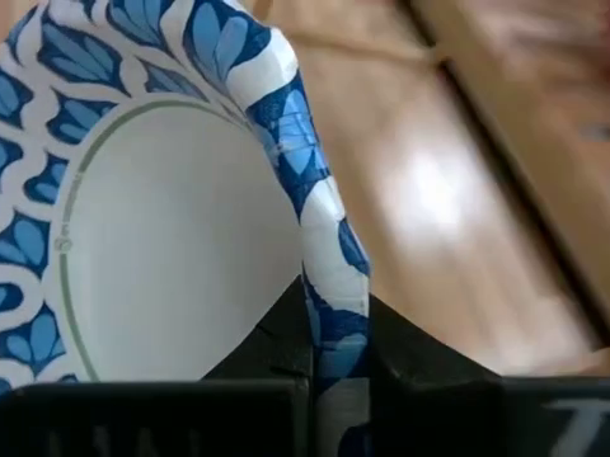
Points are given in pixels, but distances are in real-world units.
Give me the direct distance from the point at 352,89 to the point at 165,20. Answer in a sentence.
The distance separating the point at 352,89 and the point at 165,20 is roughly 14.0 in.

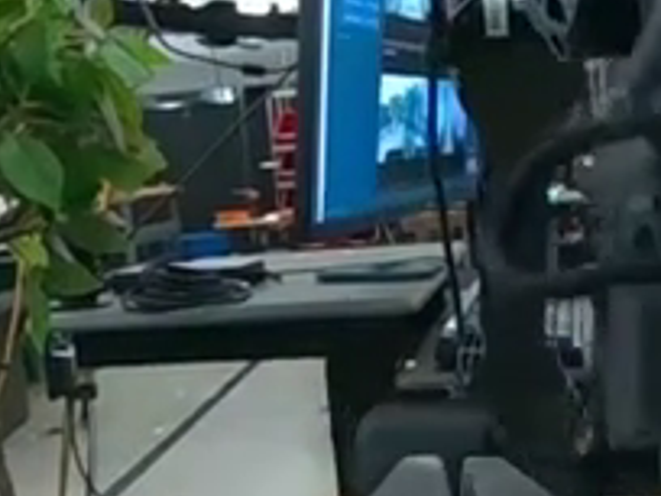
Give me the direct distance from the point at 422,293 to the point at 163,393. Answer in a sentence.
The distance separating the point at 422,293 and the point at 163,393 is roughly 135.2 in.

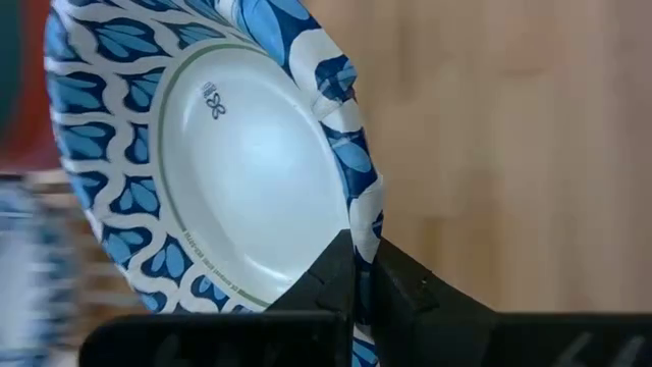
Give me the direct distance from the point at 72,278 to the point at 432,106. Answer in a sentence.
The distance separating the point at 72,278 and the point at 432,106 is roughly 15.7 in.

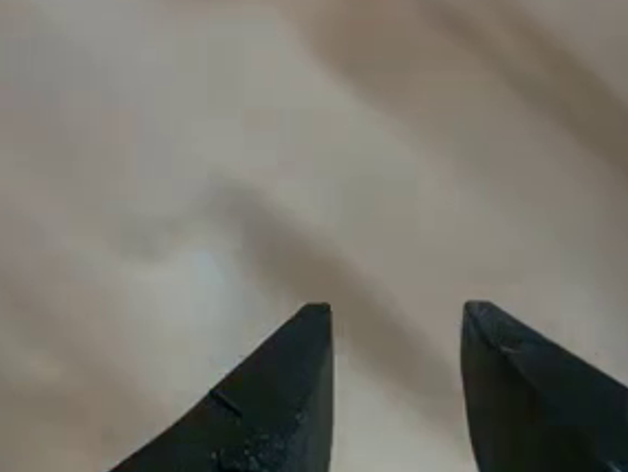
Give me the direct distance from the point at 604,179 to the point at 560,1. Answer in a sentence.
The distance separating the point at 604,179 and the point at 560,1 is roughly 2.5 in.

